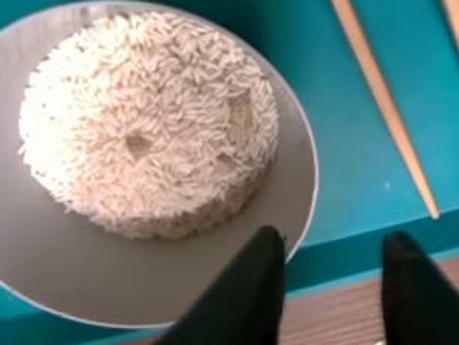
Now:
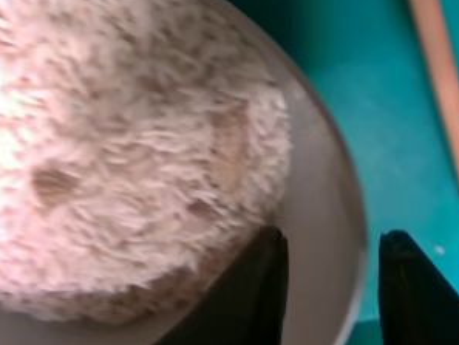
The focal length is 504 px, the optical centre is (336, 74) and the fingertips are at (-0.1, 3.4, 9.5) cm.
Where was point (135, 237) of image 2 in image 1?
[186, 177]
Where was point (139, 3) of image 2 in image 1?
[181, 34]
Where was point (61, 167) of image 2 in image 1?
[141, 134]
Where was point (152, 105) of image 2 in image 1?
[192, 95]
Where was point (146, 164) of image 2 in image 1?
[190, 131]
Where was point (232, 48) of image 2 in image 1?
[238, 57]
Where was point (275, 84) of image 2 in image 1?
[265, 77]
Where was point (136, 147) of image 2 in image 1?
[184, 120]
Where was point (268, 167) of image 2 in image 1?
[265, 131]
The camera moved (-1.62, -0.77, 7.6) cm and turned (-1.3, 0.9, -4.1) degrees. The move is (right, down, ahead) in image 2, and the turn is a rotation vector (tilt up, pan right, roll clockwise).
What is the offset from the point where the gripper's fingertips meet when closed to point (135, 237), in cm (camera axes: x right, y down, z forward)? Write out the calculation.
Same point in image 1: (186, 177)
Lens distortion: small
Corrected for the turn = (186, 177) rotated by (1.3, -0.9, 4.1) degrees = (171, 154)
Disparity in y = 154 - 237 = -83 px
Pixels from centre = 154 - 74 = 80 px
Depth = (focal length · move down - pixels from centre · move ahead) / disparity = (504 · (-0.77) - 80 · 7.6) / (-83) = (-388.08 - 608) / (-83) = -996.08 / (-83) = 12.0 cm
Right of the camera = (x - centre x) · depth / focal length = (135 - 336) · 12.0 / 504 = -4.8 cm
Down from the camera = (y - centre y) · depth / focal length = (237 - 74) · 12.0 / 504 = 3.9 cm
Offset = (right, down, depth) - fingertips = (-4.8, 3.9, 12.0) - (-0.1, 3.4, 9.5) = (-4.7, 0.5, 2.5) cm
Between the fingers? no
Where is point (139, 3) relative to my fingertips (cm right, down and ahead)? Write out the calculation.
Same point in image 1: (181, 34)
Lens distortion: small
Corrected for the turn = (181, 34) rotated by (1.3, -0.9, 4.1) degrees = (176, 11)
Disparity in x = 176 - 139 = 37 px
Pixels from centre = 176 - 336 = -160 px
Depth = (focal length · move right - pixels from centre · move ahead) / disparity = (504 · (-1.62) - (-160) · 7.6) / 37 = (-816.48 - (-1216)) / 37 = 399.52 / 37 = 10.8 cm
Right of the camera = (x - centre x) · depth / focal length = (139 - 336) · 10.8 / 504 = -4.2 cm
Down from the camera = (y - centre y) · depth / focal length = (3 - 74) · 10.8 / 504 = -1.5 cm
Offset = (right, down, depth) - fingertips = (-4.2, -1.5, 10.8) - (-0.1, 3.4, 9.5) = (-4.1, -4.9, 1.3) cm
Between the fingers? no
